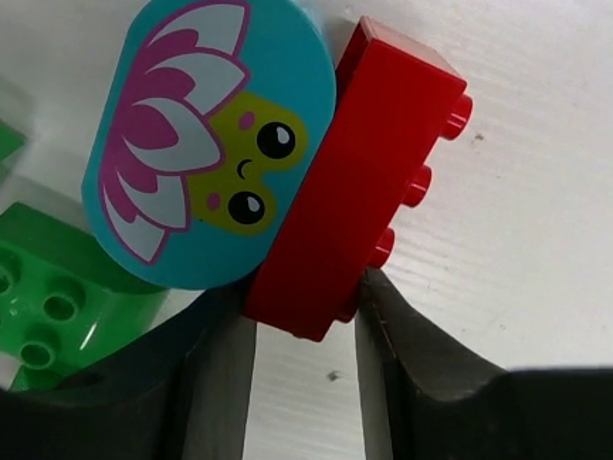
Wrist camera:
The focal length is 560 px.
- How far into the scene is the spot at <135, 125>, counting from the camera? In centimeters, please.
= 10.0
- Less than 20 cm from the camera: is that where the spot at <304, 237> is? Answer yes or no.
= Yes
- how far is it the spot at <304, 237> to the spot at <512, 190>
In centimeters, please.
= 7.3
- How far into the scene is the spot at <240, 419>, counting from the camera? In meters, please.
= 0.108
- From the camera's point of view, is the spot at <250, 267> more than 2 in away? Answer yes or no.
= Yes
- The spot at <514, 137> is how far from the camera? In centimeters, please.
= 14.7
